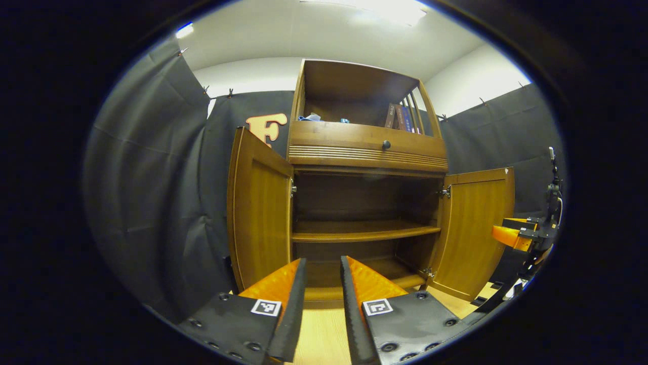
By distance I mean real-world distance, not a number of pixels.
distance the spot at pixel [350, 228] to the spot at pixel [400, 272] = 39 cm.
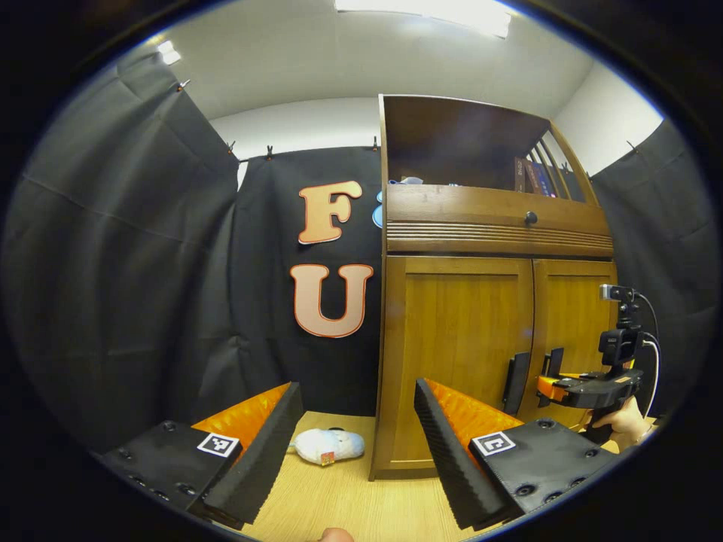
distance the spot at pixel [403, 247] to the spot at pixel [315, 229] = 63 cm.
